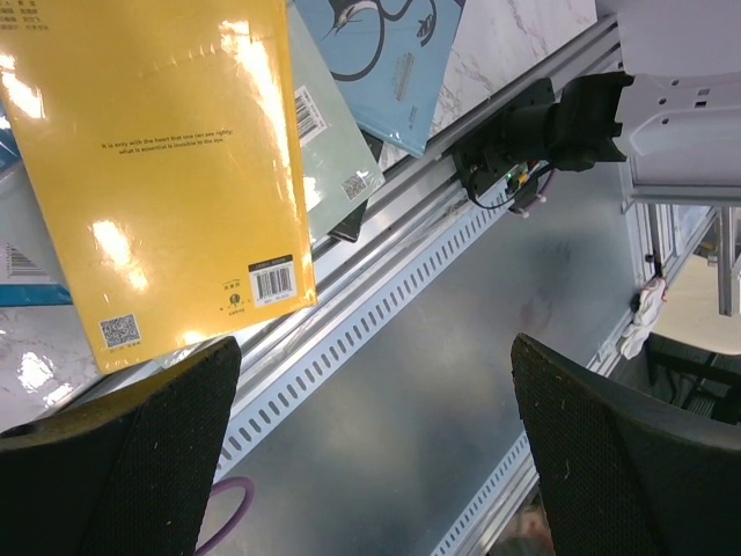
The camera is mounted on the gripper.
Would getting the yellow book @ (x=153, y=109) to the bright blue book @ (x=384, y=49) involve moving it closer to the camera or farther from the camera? farther
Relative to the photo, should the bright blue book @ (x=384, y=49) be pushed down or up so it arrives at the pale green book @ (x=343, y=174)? down
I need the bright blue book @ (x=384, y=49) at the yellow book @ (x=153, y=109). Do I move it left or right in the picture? left
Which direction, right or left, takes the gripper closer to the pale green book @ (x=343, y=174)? left
